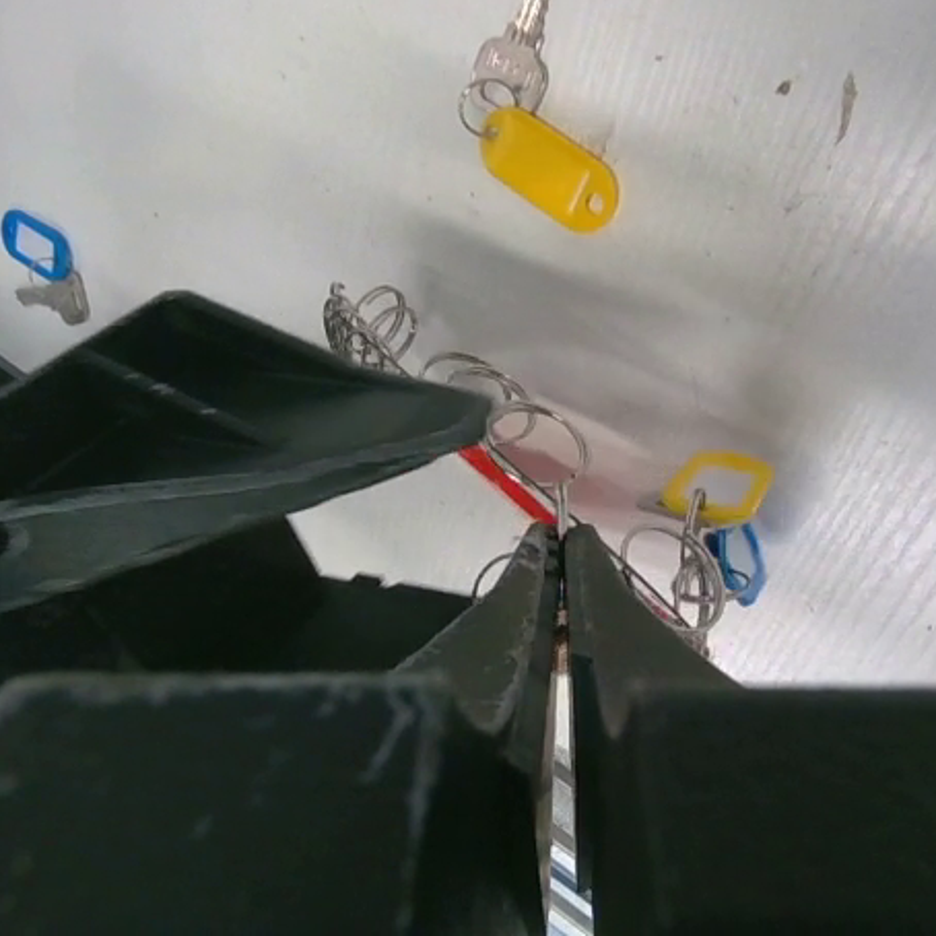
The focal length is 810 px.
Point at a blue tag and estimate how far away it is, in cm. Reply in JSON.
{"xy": [29, 240], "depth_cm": 36.1}
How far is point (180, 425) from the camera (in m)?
0.15
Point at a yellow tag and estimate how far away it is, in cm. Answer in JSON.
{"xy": [530, 157], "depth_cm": 23.4}
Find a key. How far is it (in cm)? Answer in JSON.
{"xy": [508, 64], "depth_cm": 23.3}
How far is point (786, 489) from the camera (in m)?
0.23
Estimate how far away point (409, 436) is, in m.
0.14
